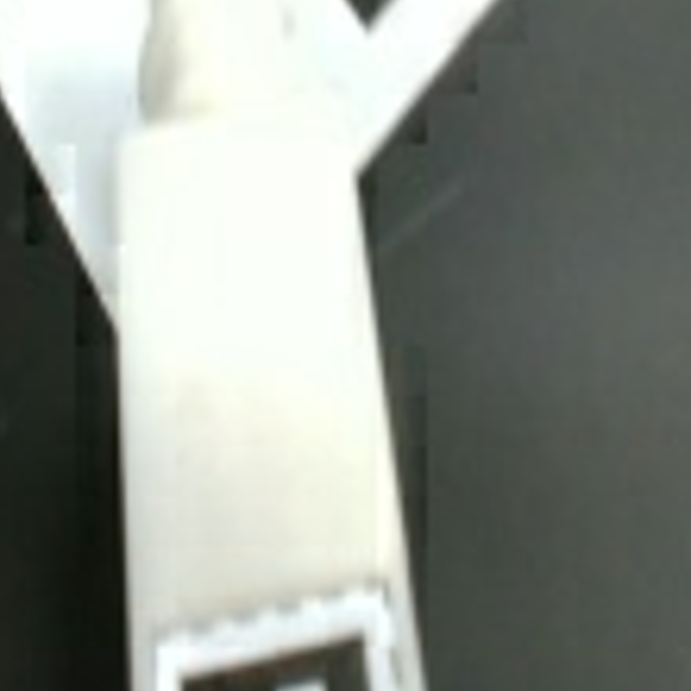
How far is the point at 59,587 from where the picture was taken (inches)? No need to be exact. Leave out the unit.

5

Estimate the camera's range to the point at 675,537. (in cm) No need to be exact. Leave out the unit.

14

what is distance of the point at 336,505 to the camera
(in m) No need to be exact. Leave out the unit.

0.11

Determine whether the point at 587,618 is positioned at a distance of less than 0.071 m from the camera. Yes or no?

No

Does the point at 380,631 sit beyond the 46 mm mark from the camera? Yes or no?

Yes

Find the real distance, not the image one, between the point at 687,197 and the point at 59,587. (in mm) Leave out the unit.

100

